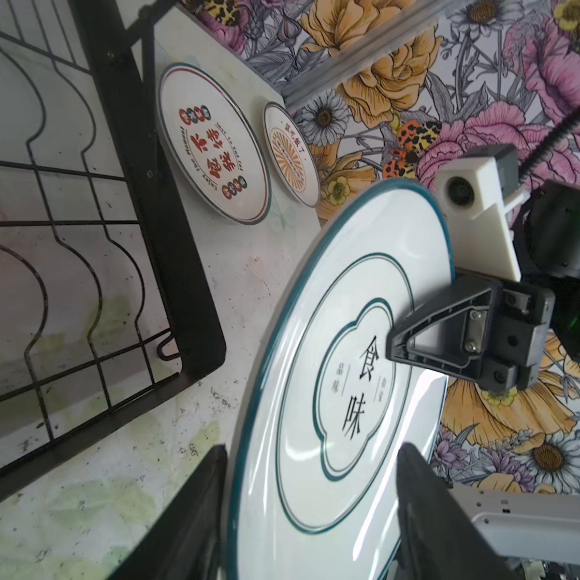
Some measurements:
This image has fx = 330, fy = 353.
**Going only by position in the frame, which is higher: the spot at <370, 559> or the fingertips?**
the fingertips

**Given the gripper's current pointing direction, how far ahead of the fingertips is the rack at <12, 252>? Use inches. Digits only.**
5

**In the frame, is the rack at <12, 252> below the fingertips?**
no

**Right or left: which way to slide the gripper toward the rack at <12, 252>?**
left

